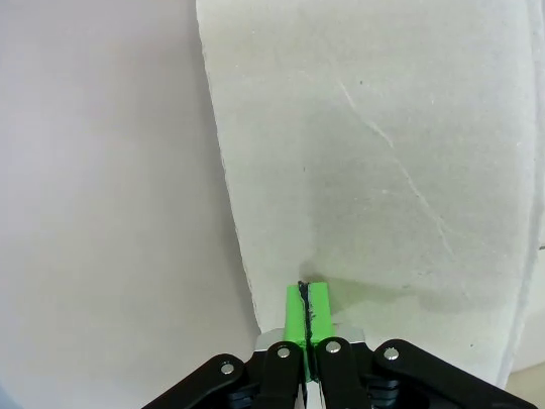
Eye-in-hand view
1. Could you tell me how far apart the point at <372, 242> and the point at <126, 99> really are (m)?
0.155
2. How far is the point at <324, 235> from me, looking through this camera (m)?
0.149
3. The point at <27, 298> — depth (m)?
0.257
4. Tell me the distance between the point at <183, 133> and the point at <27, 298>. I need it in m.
0.209
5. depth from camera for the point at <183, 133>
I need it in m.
0.198
